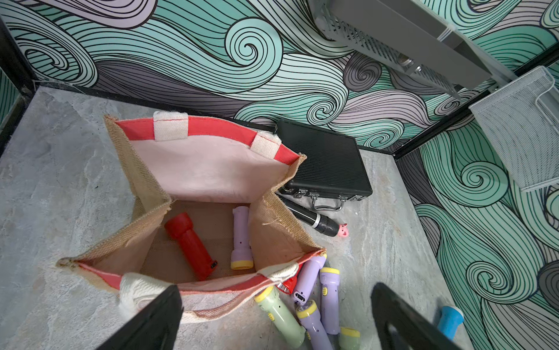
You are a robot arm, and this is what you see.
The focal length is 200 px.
[request] Rotate the picture 90 degrees clockwise: which edge, bottom or top, is the red flashlight located at 179,226 now closer to?
A: bottom B: top
[reply] B
[request] Would a gripper entering from the right border of the photo reach the red flashlight located at 179,226 sooner than one entering from the left border?
A: yes B: no
[reply] B
[request] Would a small rightward step of the gripper, as seen by the wrist camera, shrink its side-to-side gap to the lilac flashlight located at 329,274?
A: yes B: no
[reply] A
